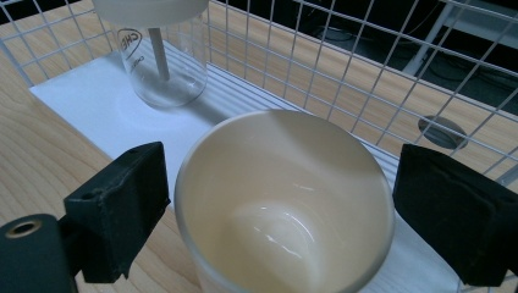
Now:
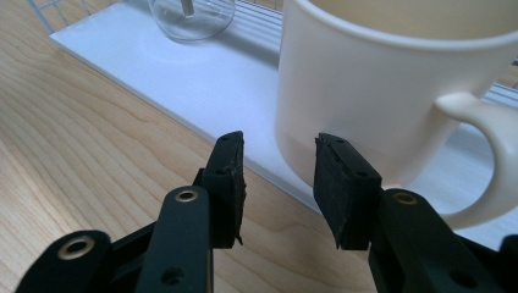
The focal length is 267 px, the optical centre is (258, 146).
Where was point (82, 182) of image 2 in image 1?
hidden
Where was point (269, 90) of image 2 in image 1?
hidden
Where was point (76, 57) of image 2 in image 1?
[53, 111]
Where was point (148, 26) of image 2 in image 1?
[126, 86]
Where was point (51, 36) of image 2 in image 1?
[30, 89]
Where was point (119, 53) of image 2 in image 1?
[95, 113]
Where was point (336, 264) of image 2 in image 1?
out of view
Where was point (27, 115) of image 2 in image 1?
out of view
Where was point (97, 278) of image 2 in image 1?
on the gripper
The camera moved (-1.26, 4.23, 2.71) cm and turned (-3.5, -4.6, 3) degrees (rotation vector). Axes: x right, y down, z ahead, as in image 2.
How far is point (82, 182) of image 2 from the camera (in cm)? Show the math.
Same point in image 1: hidden, so can't triangulate
Depth ≈ 17.1 cm
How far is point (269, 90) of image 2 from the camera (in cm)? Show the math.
Same point in image 1: hidden, so can't triangulate
Depth ≈ 19.0 cm
